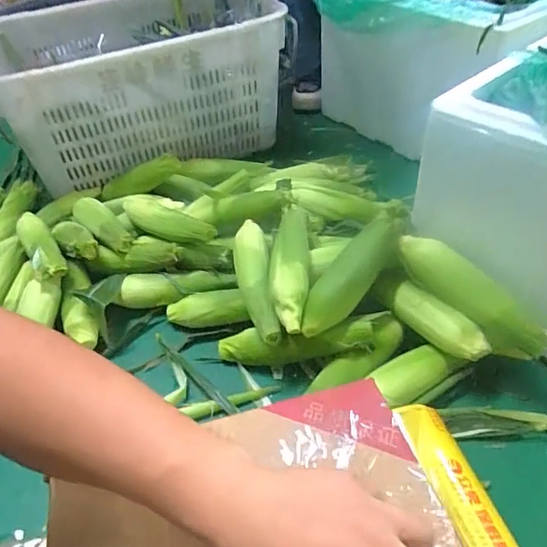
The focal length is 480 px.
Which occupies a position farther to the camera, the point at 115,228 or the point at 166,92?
the point at 166,92

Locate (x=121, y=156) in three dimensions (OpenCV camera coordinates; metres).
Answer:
(-0.322, -0.247, 0.992)

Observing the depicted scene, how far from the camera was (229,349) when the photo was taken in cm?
69.5

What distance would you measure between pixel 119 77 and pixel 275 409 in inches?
29.93

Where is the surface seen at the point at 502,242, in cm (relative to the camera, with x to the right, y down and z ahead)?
(36.6, -4.9, 78.4)

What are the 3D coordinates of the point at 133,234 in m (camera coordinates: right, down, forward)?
(-0.242, -0.067, 0.810)

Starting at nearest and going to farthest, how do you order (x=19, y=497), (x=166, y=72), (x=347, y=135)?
(x=19, y=497)
(x=166, y=72)
(x=347, y=135)

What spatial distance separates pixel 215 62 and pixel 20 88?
0.371 m

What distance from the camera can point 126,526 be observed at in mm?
361

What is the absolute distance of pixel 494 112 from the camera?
0.583 metres

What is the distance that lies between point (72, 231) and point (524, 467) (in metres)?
0.742

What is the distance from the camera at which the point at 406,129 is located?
131.4 cm

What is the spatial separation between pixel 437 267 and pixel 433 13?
19.77 inches

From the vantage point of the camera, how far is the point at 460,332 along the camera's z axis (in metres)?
0.614

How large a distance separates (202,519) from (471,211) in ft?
2.174

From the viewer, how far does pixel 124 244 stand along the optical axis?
78.9 centimetres

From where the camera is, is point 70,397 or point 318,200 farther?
point 318,200

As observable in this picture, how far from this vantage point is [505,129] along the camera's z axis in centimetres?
56.7

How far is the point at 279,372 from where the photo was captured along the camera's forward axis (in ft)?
2.266

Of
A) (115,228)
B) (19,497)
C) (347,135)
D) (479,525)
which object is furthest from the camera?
(347,135)

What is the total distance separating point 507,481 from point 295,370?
0.288 m

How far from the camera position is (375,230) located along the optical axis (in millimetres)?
655
